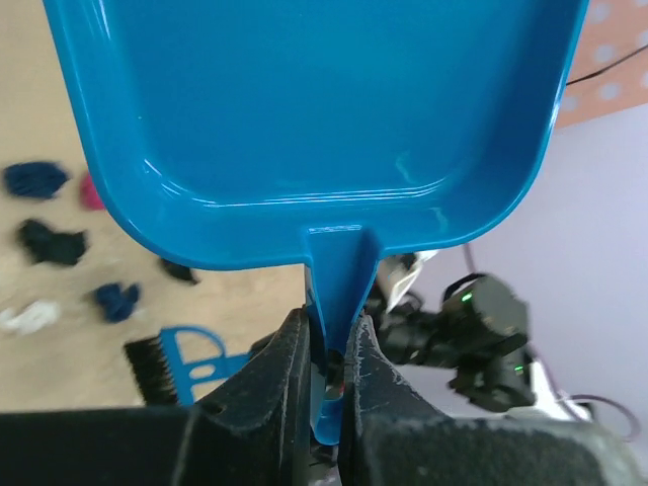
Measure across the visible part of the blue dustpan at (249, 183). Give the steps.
Real size ≈ 11.3 cm
Opposite edges: (95, 183), (531, 183)
Size in pixels = 531 − 95 = 436 px
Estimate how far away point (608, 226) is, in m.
0.767
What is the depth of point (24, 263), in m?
0.434
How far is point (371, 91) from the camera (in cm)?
12.4
